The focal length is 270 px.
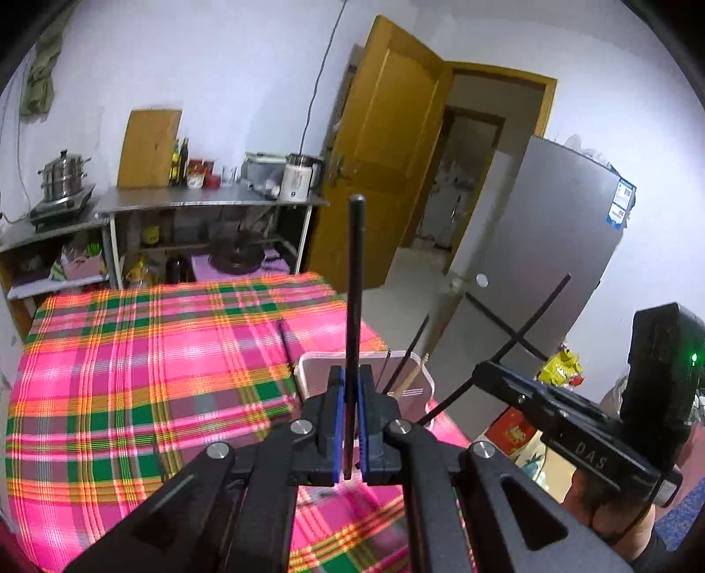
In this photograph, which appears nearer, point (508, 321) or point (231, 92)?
point (508, 321)

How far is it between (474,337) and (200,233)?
152.1 cm

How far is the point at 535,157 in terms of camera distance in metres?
0.743

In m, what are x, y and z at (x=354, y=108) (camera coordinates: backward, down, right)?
(-1.206, -1.063, 0.034)

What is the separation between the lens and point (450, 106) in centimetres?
244.8

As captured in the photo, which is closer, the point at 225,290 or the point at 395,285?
the point at 225,290

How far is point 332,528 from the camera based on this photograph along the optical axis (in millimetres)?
235

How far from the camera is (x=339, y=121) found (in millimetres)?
1334

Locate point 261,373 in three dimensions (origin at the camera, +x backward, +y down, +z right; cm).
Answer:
(-40.7, 11.1, -13.8)

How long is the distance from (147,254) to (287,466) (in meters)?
1.656

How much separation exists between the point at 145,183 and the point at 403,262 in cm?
264.0

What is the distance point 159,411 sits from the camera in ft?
0.935

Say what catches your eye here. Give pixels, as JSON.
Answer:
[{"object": "thin black chopstick", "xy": [353, 309]}]

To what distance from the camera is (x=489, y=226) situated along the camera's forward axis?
250.2cm

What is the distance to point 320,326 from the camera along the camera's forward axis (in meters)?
0.546

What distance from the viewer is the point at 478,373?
0.513 ft

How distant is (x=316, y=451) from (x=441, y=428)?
15.37 inches

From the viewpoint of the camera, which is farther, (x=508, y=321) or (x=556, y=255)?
(x=508, y=321)
